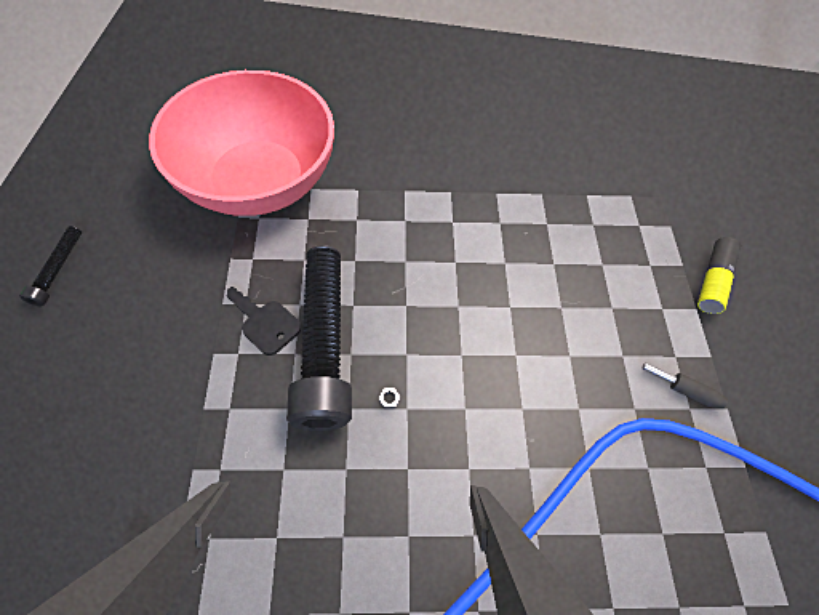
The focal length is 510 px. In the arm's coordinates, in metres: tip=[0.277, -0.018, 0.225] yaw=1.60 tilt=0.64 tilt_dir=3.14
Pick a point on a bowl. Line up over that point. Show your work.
Bowl: pixel (243, 141)
Where the gripper would land, going straight down: (366, 535)
Offset right in the picture ≈ -0.093 m
Offset up in the picture ≈ 0.239 m
Picture right, in the arm's axes = (cos(yaw), sin(yaw)) = (cos(1.60), sin(1.60)) = (-0.029, 1.000)
Picture up, in the arm's axes = (-sin(yaw), cos(yaw)) = (-1.000, -0.029)
Move = offset right * picture right + offset up * picture up = -0.093 * (-0.029, 1.000) + 0.239 * (-1.000, -0.029) = (-0.236, -0.100) m
Target = tip + move = (0.277, -0.018) + (-0.236, -0.100) = (0.041, -0.118) m
Distance to move = sqrt((-0.236)^2 + (-0.100)^2) = 0.256 m
Already lined up (within 0.02 m)? 0.256 >= 0.02, so no
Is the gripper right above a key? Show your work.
Key: pixel (266, 322)
Where the gripper would land, going straight down: (366, 535)
Offset right in the picture ≈ -0.060 m
Offset up in the picture ≈ 0.107 m
Picture right, in the arm's axes = (cos(yaw), sin(yaw)) = (cos(1.60), sin(1.60)) = (-0.029, 1.000)
Picture up, in the arm's axes = (-sin(yaw), cos(yaw)) = (-1.000, -0.029)
Move = offset right * picture right + offset up * picture up = -0.060 * (-0.029, 1.000) + 0.107 * (-1.000, -0.029) = (-0.105, -0.063) m
Target = tip + move = (0.277, -0.018) + (-0.105, -0.063) = (0.172, -0.081) m
Distance to move = sqrt((-0.105)^2 + (-0.063)^2) = 0.122 m
Lined up (within 0.02 m)? 0.122 >= 0.02, so no
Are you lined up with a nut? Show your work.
Nut: pixel (389, 391)
Where the gripper would land, going straight down: (366, 535)
Offset right in the picture ≈ 0.009 m
Offset up in the picture ≈ 0.069 m
Picture right, in the arm's axes = (cos(yaw), sin(yaw)) = (cos(1.60), sin(1.60)) = (-0.029, 1.000)
Picture up, in the arm's axes = (-sin(yaw), cos(yaw)) = (-1.000, -0.029)
Move = offset right * picture right + offset up * picture up = 0.009 * (-0.029, 1.000) + 0.069 * (-1.000, -0.029) = (-0.069, 0.007) m
Target = tip + move = (0.277, -0.018) + (-0.069, 0.007) = (0.208, -0.011) m
Distance to move = sqrt((-0.069)^2 + 0.007^2) = 0.069 m
Lined up (within 0.02 m)? 0.069 >= 0.02, so no
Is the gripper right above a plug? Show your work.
Plug: pixel (690, 388)
Where the gripper would land, going straight down: (366, 535)
Offset right in the picture ≈ 0.168 m
Offset up in the picture ≈ 0.072 m
Picture right, in the arm's axes = (cos(yaw), sin(yaw)) = (cos(1.60), sin(1.60)) = (-0.029, 1.000)
Picture up, in the arm's axes = (-sin(yaw), cos(yaw)) = (-1.000, -0.029)
Move = offset right * picture right + offset up * picture up = 0.168 * (-0.029, 1.000) + 0.072 * (-1.000, -0.029) = (-0.077, 0.166) m
Target = tip + move = (0.277, -0.018) + (-0.077, 0.166) = (0.200, 0.148) m
Distance to move = sqrt((-0.077)^2 + 0.166^2) = 0.183 m
Lined up (within 0.02 m)? 0.183 >= 0.02, so no
